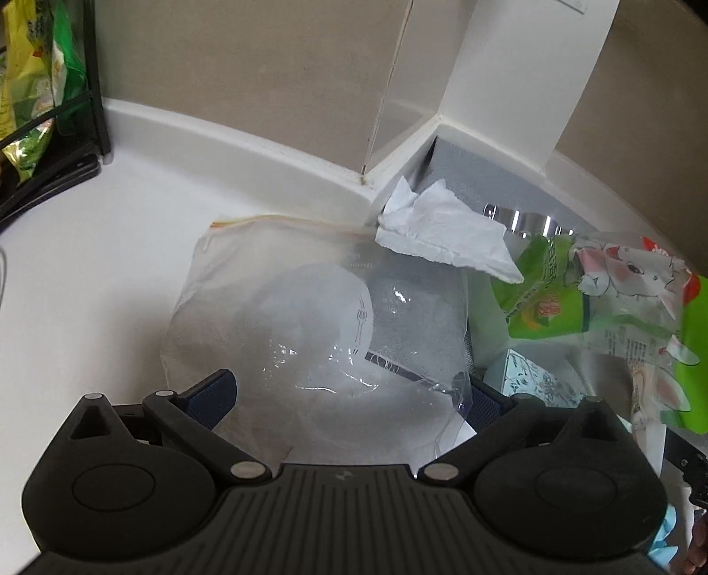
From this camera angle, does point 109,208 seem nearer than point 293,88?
No

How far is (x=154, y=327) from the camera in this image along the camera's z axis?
17.4cm

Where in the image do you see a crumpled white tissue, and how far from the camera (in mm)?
(442, 230), 227 mm

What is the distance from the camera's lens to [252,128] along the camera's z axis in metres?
0.206

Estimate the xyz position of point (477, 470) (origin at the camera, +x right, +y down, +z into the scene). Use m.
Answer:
(0.028, 0.038, 0.060)

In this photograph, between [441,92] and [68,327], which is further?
[441,92]

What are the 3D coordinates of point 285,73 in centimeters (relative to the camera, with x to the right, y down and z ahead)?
(-3.8, -13.6, 16.6)

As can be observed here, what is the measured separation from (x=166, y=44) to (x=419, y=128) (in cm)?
24.3

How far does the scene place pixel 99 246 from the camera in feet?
0.659

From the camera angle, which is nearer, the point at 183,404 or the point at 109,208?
the point at 183,404

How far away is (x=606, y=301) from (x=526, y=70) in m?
0.256

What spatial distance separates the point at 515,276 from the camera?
19.4 cm

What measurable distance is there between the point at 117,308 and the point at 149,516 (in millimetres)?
177

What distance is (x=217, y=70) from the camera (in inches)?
6.96

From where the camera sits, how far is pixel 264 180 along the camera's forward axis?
0.734 ft

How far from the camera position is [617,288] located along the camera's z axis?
0.139 m

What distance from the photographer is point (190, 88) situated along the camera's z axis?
0.194 metres

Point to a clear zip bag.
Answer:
(309,327)

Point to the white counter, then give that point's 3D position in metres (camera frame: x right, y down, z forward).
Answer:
(110,247), at (-0.180, -0.037, 0.202)

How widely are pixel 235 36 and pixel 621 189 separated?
1.785 feet
